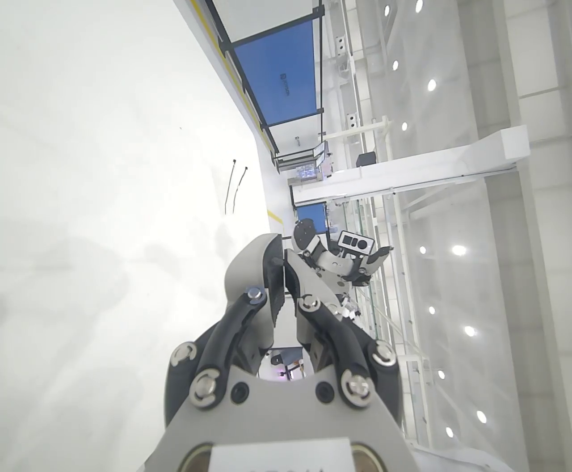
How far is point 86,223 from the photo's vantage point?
0.153 meters

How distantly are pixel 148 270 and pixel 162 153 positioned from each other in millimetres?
146

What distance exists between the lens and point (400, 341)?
4.751m

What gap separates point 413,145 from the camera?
4031 mm

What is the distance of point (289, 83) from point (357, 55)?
12.865ft

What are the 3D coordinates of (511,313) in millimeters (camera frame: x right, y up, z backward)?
(3296, -927, -2801)

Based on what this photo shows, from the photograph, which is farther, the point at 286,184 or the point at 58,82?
the point at 286,184

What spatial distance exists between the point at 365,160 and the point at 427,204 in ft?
5.114

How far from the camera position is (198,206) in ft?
1.000

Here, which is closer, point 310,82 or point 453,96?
point 310,82

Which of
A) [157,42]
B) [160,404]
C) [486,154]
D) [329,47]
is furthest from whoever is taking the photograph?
[329,47]

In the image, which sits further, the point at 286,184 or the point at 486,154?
the point at 286,184

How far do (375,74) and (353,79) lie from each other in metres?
0.518

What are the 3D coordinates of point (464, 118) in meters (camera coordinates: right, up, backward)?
(2.738, 1.978, -2.976)

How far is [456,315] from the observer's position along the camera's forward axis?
3.716 metres

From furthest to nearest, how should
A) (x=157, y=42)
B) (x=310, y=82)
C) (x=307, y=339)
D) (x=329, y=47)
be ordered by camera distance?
(x=329, y=47), (x=310, y=82), (x=157, y=42), (x=307, y=339)

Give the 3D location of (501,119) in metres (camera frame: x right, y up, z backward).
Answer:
(2.861, 1.706, -2.533)

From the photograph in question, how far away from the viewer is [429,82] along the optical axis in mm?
3434

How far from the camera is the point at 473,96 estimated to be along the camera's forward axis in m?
2.769

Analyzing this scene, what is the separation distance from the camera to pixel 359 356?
68 millimetres

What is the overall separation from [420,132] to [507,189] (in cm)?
181.6

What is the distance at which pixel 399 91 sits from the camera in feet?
13.680

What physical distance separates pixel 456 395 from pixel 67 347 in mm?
5880
